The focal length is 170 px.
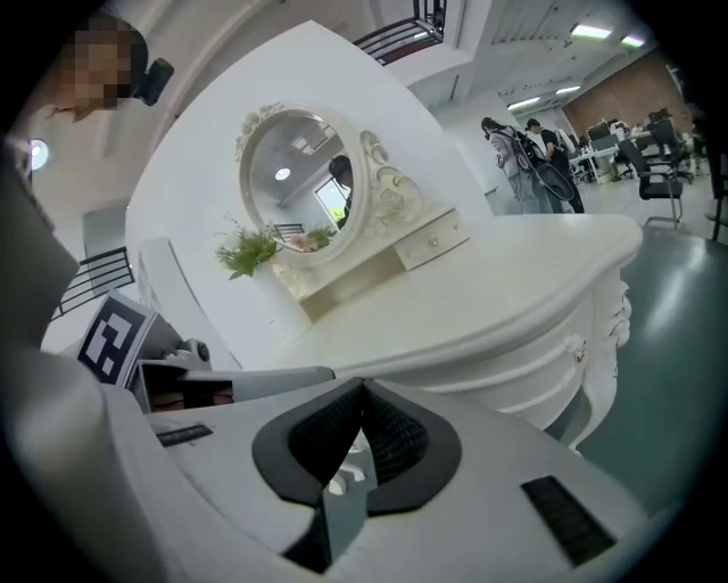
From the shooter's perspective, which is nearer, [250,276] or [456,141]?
[250,276]

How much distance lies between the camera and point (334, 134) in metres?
0.440

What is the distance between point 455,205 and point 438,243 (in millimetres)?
96

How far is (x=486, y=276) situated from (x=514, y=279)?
0.043 meters

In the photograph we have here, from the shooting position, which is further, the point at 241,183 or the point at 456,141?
the point at 456,141

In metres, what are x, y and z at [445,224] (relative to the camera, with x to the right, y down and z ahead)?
(0.177, -0.146, 0.348)

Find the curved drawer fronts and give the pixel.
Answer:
(546, 342)

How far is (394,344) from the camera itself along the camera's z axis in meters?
0.180

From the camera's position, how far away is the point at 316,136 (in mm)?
458

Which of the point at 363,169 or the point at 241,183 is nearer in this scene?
the point at 363,169

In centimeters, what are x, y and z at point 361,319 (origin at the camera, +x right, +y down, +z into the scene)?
(-0.9, 5.5, 31.8)

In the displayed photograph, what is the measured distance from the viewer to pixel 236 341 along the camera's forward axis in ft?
3.150

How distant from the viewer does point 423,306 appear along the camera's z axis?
219 mm

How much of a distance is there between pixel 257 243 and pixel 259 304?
46.4cm

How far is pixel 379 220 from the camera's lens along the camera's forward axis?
1.610 feet

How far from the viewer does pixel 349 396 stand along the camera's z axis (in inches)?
3.65

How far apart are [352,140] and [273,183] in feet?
1.165

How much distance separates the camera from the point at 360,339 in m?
0.242
